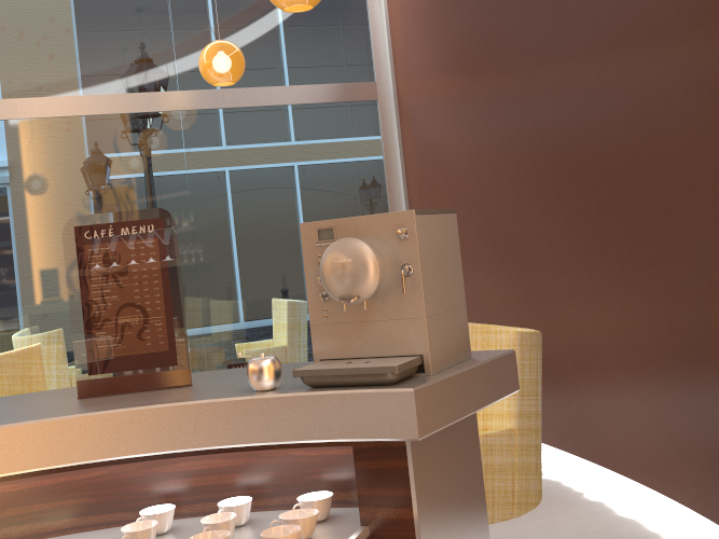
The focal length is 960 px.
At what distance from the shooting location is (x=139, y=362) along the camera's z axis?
7.21ft

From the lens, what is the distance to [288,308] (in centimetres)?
716

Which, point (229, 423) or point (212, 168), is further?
point (212, 168)

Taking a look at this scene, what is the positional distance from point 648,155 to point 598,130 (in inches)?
20.2

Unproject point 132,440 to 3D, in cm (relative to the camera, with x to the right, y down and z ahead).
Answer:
(-46, 34, 195)

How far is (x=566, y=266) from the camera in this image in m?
5.20

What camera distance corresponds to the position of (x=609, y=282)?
15.5 feet

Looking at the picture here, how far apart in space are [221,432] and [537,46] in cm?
384

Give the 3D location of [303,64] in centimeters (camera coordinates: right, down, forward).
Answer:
(-43, -157, 722)

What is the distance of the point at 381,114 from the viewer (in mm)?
7408

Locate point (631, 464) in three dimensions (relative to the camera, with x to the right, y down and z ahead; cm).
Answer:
(133, 95, 474)

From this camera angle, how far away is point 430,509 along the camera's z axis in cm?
196

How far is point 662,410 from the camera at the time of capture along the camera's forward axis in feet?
14.3

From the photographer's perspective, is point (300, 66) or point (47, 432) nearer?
point (47, 432)

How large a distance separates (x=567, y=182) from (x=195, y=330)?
3.09m

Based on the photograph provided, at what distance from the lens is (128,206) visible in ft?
22.3

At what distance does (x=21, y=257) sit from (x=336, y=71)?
106 inches

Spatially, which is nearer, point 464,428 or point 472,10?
point 464,428

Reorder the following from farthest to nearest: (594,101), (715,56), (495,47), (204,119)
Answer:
(204,119), (495,47), (594,101), (715,56)

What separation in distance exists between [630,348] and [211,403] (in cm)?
310

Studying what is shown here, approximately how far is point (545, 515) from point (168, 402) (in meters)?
3.11

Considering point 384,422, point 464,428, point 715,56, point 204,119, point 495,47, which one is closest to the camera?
point 384,422

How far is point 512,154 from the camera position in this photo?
5.69m
